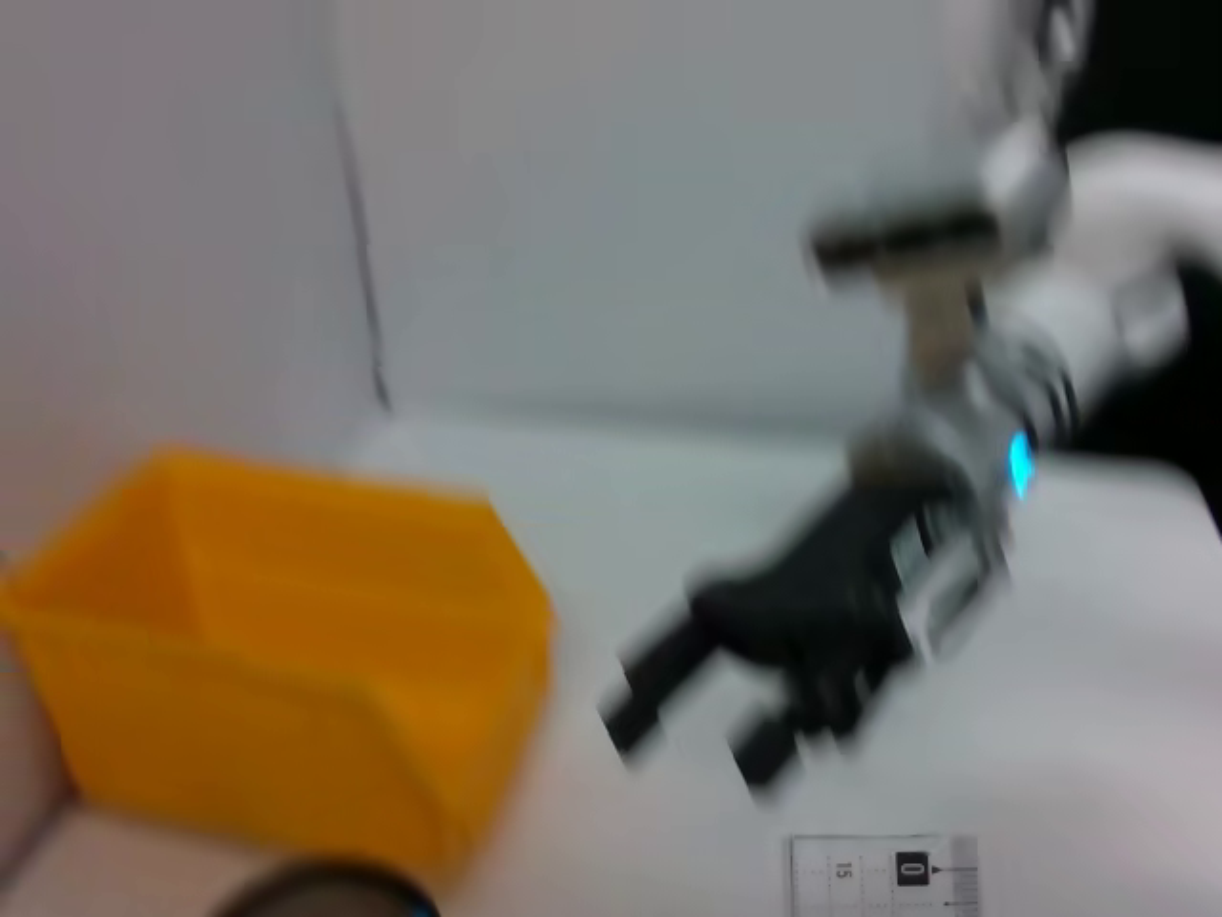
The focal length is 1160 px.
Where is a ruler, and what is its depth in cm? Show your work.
Position in the image: (927, 874)
Edges: (791, 875), (978, 875)
Size in pixels = 978 − 791 = 187 px
Actual size ≈ 8.8 cm
Distance = focal length × actual size / size in pixels = 1160 × 8.8 / 187 = 54.6 cm
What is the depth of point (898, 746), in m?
0.63
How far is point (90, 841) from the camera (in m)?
0.57
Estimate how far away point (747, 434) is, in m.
0.91
